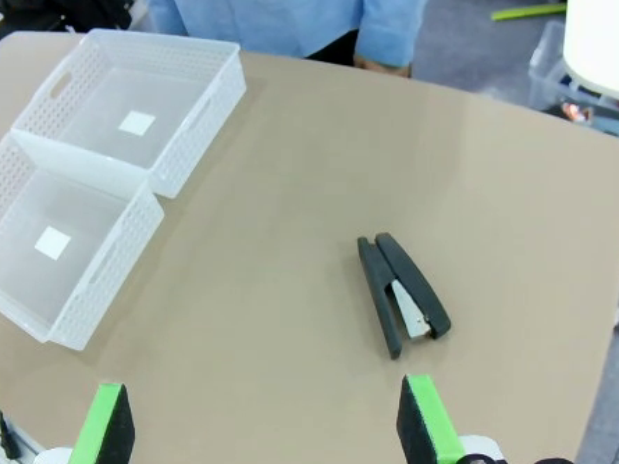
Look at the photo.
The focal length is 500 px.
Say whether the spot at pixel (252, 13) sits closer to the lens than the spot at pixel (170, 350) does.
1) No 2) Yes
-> 1) No
